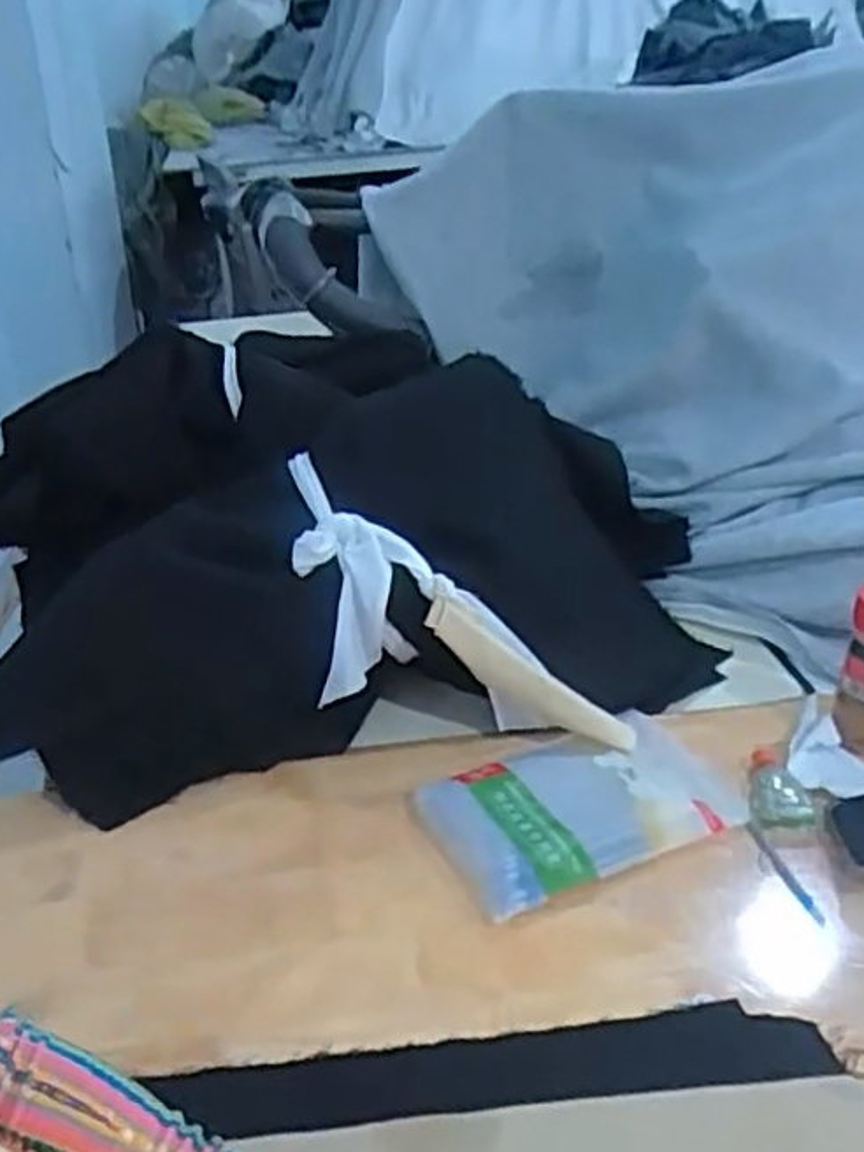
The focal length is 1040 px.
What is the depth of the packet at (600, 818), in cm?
62.7
